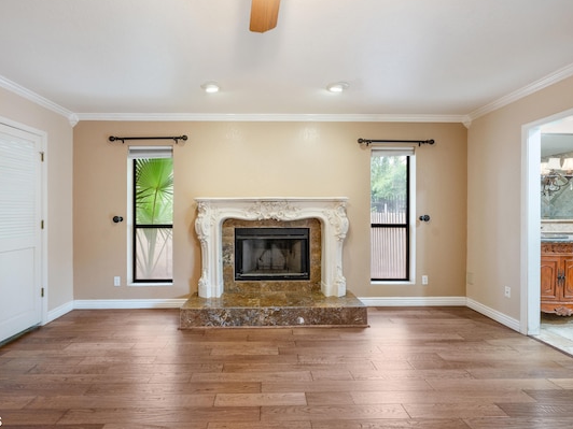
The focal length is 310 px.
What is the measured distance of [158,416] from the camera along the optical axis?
1.88 metres

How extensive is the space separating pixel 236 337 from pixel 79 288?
7.55ft

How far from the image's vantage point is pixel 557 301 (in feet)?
12.2

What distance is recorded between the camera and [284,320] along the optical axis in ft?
11.1

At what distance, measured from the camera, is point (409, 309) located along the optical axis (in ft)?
13.4

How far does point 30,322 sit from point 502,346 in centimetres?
472

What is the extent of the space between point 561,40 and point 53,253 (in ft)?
16.8

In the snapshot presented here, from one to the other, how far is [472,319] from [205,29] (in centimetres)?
401

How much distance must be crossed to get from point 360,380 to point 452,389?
2.07ft

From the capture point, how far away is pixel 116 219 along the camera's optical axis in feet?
12.5

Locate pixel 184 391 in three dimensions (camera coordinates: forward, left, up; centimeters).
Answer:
(213, 72, -125)

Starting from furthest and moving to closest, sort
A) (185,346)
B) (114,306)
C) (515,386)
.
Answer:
(114,306) > (185,346) > (515,386)

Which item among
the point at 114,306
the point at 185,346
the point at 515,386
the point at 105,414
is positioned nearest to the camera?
the point at 105,414

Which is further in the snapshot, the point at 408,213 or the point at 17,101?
the point at 408,213

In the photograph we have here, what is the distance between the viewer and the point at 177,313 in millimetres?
3764

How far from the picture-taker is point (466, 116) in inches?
163

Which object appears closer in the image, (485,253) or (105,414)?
(105,414)

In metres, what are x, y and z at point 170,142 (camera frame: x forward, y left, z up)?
(3.89, 1.50, 0.93)

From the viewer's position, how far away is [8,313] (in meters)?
2.84

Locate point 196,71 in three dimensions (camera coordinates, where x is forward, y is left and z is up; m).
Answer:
(2.67, 0.80, 1.26)

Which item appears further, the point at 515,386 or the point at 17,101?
the point at 17,101

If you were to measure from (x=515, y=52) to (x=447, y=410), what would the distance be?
8.66ft

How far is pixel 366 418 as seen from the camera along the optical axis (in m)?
1.93
